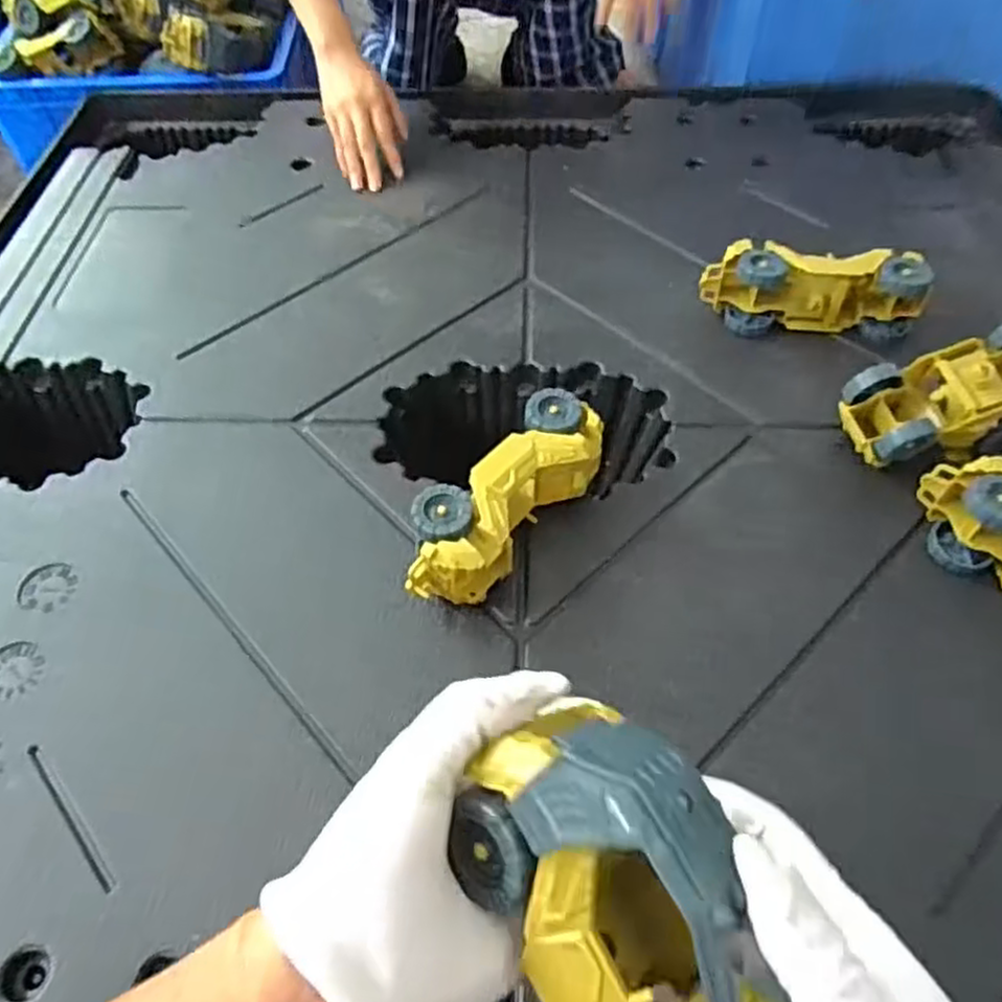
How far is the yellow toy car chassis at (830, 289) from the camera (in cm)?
64.2
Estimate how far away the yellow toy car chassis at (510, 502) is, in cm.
51.7
